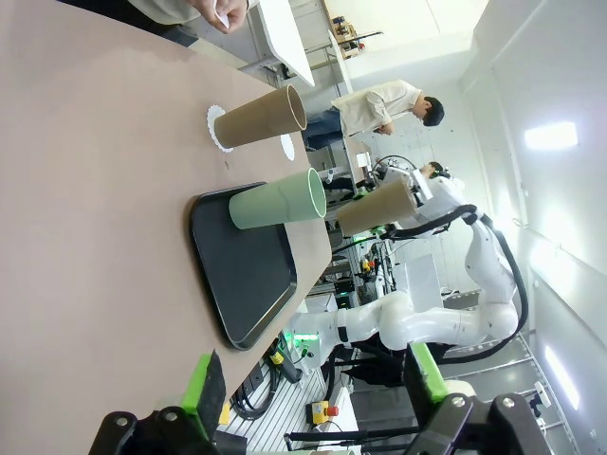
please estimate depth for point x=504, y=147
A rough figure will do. It's 3.80 m away.
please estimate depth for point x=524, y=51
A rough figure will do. It's 2.57 m away.
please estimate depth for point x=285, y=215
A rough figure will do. It's 0.57 m away.
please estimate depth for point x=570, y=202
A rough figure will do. It's 2.46 m away.
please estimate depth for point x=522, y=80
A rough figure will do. It's 2.82 m away.
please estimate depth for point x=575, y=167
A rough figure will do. It's 2.27 m away.
